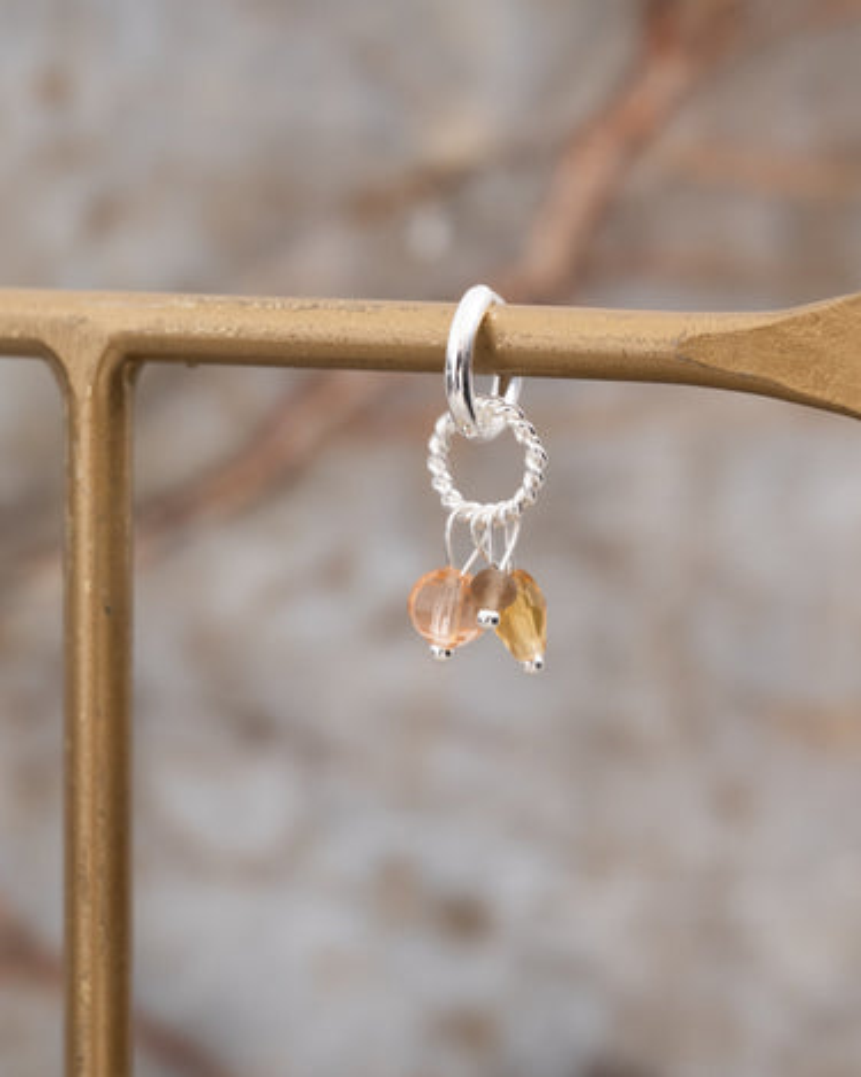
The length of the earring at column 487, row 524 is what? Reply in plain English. 32 millimetres end to end.
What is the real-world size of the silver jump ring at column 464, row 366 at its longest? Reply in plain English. Probably 11 millimetres.
